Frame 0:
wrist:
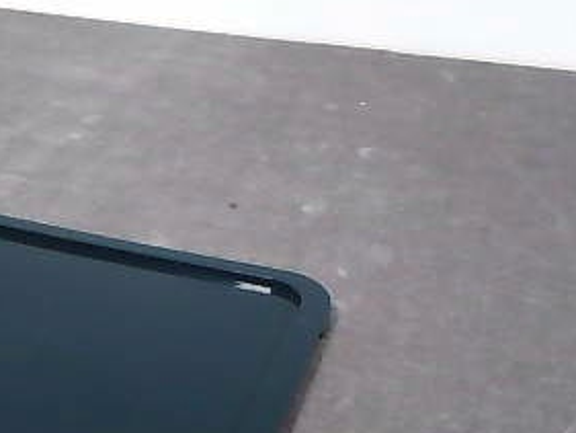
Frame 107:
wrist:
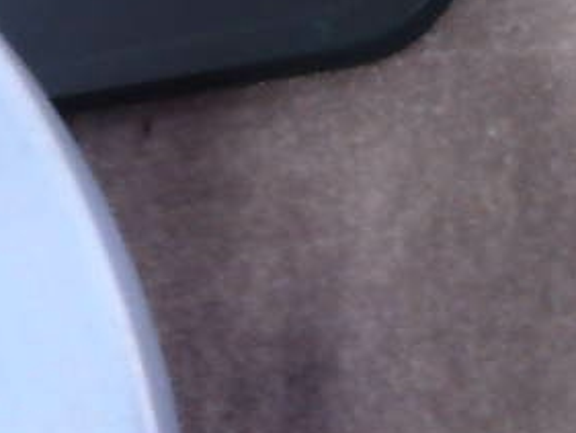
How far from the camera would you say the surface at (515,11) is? 21.1 cm.
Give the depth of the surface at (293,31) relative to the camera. 22.5 cm.
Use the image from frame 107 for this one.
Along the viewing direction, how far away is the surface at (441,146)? 21.0 cm.
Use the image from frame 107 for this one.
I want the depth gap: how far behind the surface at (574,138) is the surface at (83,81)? 5.3 cm.
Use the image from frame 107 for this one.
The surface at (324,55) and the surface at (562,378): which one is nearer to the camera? The surface at (562,378).
